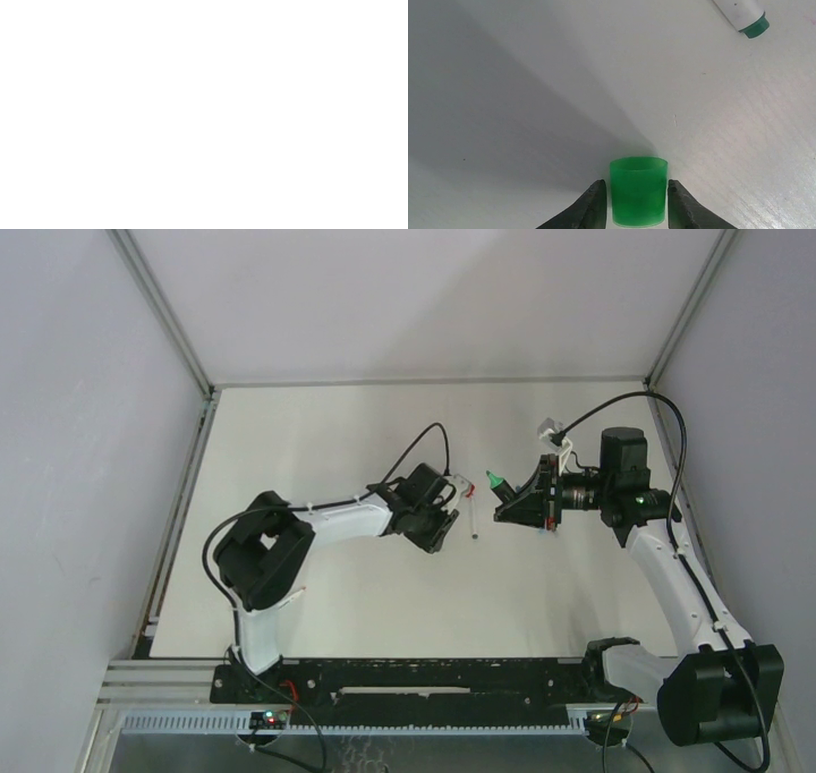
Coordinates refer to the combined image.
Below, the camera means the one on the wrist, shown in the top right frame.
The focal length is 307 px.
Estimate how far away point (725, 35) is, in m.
0.13
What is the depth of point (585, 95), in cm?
13.5
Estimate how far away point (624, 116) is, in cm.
14.1
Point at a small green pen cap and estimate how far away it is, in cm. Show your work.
Location: (638, 201)
Edge pixels: (638, 156), (638, 227)
Size in pixels = 227 - 156 = 71 px
Real size ≈ 3.3 cm
Depth = focal length · real size / size in pixels = 307 · 3.3 / 71 = 14.3 cm
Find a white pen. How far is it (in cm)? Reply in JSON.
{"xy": [739, 6], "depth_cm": 12.3}
